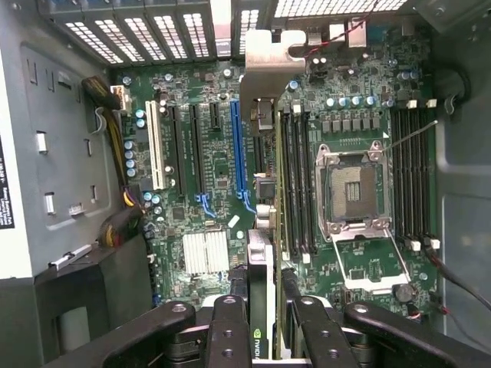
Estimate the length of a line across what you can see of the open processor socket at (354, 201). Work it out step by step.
Real span ≈ 13.7 cm
Edge pixels: (345, 151), (371, 292)
Span in the image = √((371 - 345)² + (292 - 151)²) = 143 px
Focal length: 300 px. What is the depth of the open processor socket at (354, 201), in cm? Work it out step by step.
Depth = focal length × real span / span in the image = 300 × 13.7 / 143 = 28.7 cm
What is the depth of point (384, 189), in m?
0.315
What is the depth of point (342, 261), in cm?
32.0
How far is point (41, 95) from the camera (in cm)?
18.9
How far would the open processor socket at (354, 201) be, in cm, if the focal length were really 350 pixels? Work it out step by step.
Depth = focal length × real span / span in the image = 350 × 13.7 / 143 = 33.5 cm
